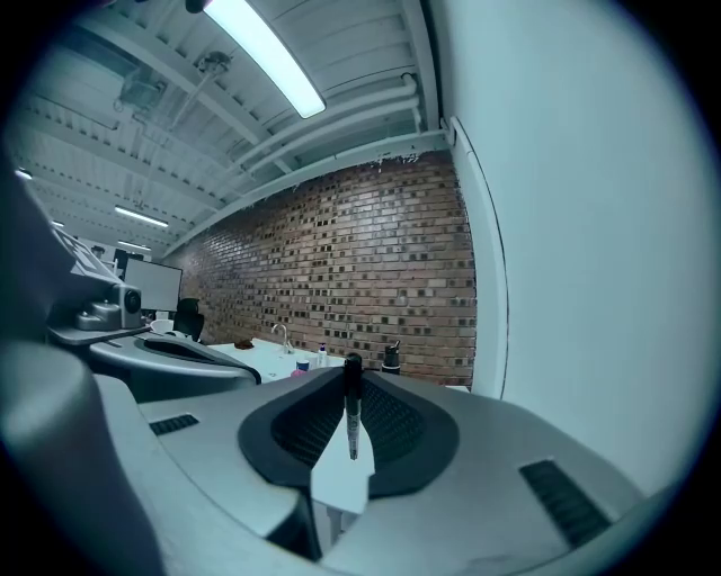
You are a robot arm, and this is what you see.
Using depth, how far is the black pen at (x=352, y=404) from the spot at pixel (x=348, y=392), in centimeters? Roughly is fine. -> 1 centimeter
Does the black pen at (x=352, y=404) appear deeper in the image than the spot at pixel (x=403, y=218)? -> no
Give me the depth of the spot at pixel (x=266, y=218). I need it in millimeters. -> 1720 millimeters
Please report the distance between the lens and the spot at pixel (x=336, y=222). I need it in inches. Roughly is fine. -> 54 inches
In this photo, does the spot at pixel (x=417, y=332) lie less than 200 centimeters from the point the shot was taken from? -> yes
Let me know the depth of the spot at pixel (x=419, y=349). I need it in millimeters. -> 995 millimeters
